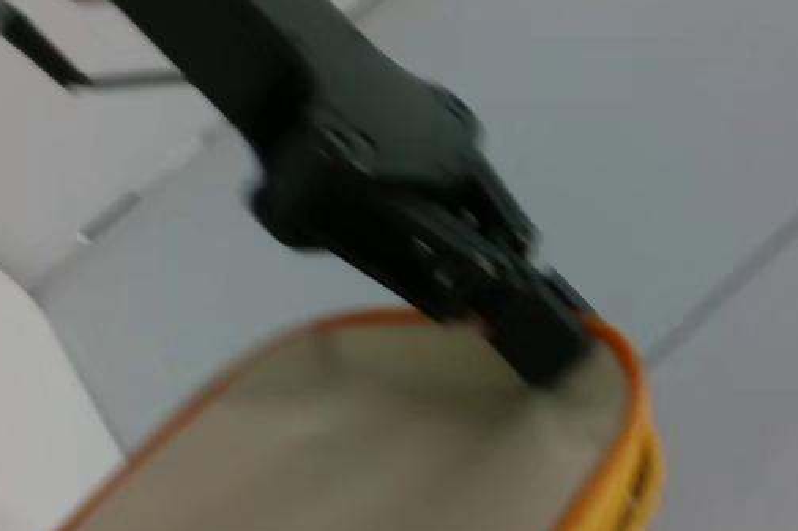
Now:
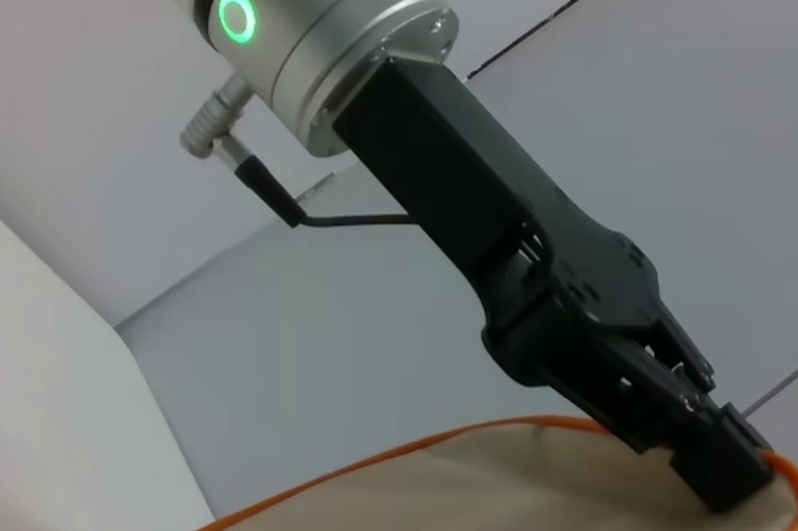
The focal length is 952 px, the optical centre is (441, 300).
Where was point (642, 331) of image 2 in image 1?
[443, 188]
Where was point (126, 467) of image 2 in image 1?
[22, 424]
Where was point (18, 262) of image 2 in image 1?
out of view
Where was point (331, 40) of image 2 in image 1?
out of view
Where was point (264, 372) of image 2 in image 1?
[179, 325]
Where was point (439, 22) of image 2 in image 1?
out of view
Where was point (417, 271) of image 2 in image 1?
hidden
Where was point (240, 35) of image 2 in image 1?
out of view
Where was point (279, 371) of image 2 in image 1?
[195, 322]
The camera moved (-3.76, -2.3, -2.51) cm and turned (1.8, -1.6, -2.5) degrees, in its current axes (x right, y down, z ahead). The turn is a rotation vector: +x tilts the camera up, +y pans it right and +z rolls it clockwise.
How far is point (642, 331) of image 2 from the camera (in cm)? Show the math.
In image 1: (443, 188)
Lens distortion: small
Without the rotation = (443, 188) rotated by (-1.8, 1.6, 2.5) degrees = (474, 219)
Shift in x = 474 − 642 = -168 px
Pixels from centre = 474 − 441 = 33 px
Depth = (focal length × move right − pixels from centre × move ahead) ÷ shift = (952 × (-3.76) − 33 × (-2.51)) ÷ (-168) = (-3579.52 − (-82.83)) ÷ (-168) = -3496.69 ÷ (-168) = 20.8 cm
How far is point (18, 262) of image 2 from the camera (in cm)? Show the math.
In image 1: out of view, so can't triangulate
Estimated depth ≈ 66.8 cm
